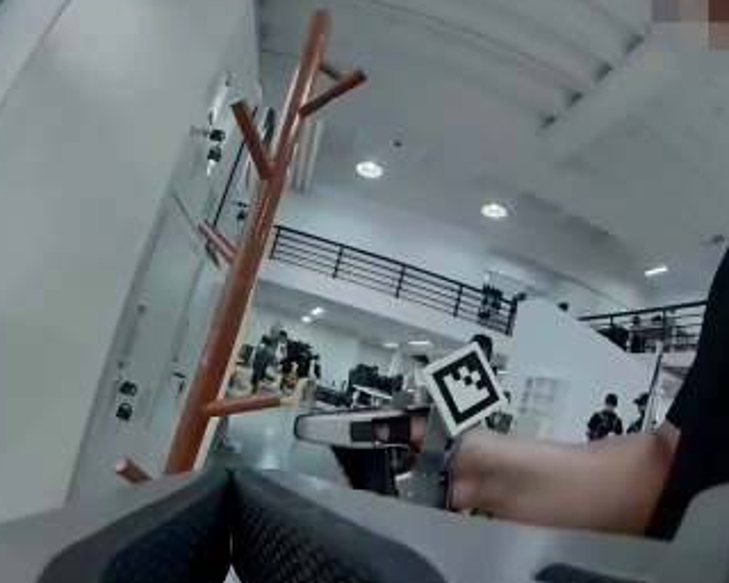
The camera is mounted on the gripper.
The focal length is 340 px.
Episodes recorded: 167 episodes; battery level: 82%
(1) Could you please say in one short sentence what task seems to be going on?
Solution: Someone seems to be working with a hand-held device near a wooden rack, but the exact task isn't clear.
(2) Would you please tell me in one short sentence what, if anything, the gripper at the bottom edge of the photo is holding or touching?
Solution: The gripper at the bottom edge doesn't appear to be holding anything.
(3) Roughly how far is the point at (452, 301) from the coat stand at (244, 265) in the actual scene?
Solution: Approximately 4.99m.
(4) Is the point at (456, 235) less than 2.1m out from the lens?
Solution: No.
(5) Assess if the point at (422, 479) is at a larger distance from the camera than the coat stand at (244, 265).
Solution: No.
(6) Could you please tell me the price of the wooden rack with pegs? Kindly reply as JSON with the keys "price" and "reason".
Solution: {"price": null, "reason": "The price can't be told from the photo."}
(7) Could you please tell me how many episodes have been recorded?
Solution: 167 episodes
